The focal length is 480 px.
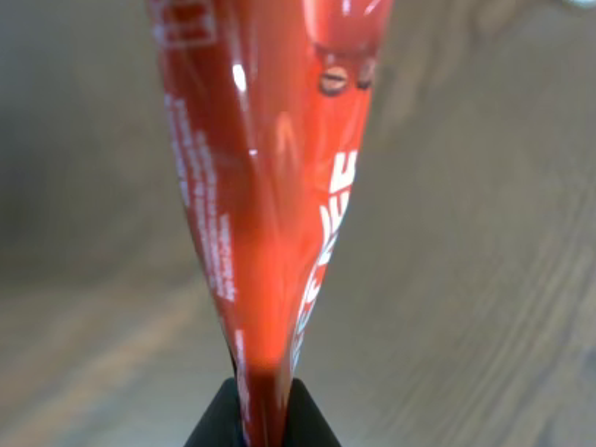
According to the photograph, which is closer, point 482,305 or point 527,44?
point 482,305

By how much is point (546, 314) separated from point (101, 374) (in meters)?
0.254

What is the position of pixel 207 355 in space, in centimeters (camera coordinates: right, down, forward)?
(-4.5, 6.4, 22.9)

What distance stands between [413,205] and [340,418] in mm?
129

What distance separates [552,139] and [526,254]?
0.091 meters

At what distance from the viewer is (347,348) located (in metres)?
0.251

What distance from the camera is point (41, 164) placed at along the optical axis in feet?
0.763

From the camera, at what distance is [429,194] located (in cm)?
29.7

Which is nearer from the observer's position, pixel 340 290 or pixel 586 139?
pixel 340 290

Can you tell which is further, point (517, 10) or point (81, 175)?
point (517, 10)

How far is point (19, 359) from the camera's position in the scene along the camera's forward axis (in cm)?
20.3

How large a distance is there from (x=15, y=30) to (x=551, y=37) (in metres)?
0.367

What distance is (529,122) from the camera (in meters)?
0.339

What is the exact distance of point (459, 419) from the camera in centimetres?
25.7

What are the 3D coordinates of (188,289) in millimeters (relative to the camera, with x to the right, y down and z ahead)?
(-56, 33, 236)

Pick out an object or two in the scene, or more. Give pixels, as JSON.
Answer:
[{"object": "red packet", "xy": [273, 145]}]

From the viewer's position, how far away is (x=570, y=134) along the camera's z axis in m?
0.347

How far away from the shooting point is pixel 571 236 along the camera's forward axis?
319 millimetres
